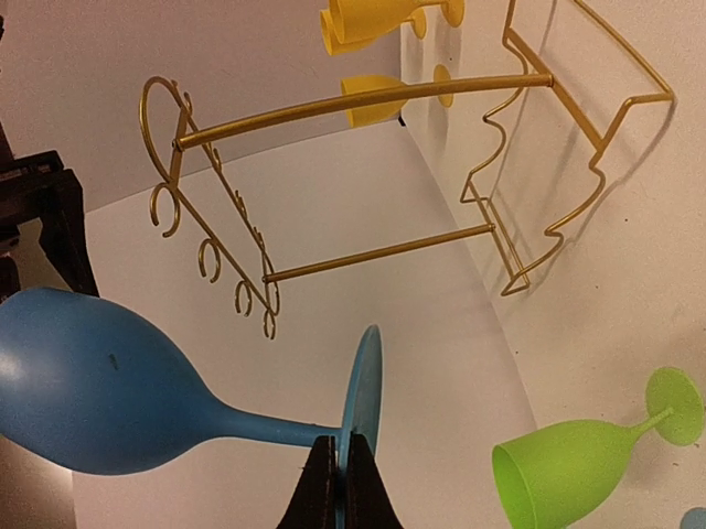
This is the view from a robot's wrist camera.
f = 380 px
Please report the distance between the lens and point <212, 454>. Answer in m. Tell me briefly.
Somewhere near 0.579 meters.
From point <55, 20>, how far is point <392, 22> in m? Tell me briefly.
0.653 meters
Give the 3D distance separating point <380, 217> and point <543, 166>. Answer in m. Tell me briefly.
Just about 0.439 meters.
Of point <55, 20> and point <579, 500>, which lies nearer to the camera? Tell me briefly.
Point <579, 500>, by the look of it.
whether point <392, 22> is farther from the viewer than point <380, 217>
no
